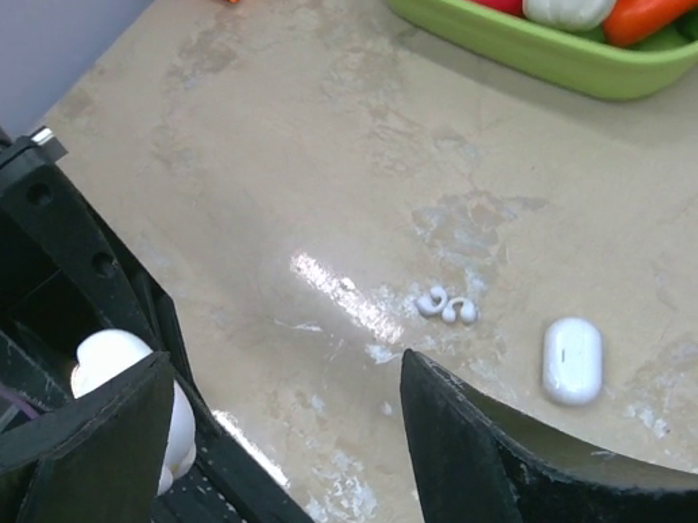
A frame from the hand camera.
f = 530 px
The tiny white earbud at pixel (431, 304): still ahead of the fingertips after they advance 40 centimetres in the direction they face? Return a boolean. false
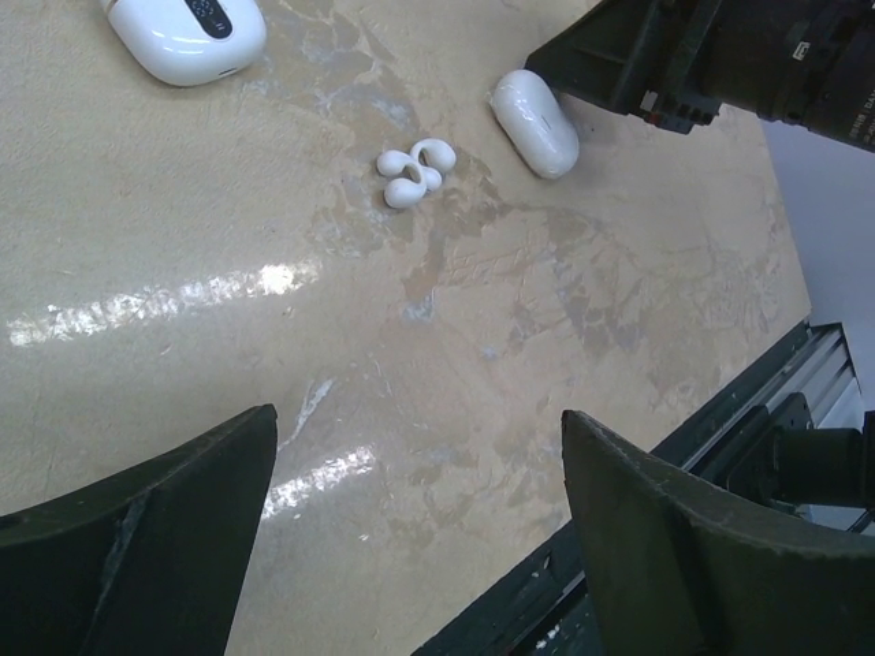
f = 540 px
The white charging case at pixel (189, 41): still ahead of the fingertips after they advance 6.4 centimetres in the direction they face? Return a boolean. true
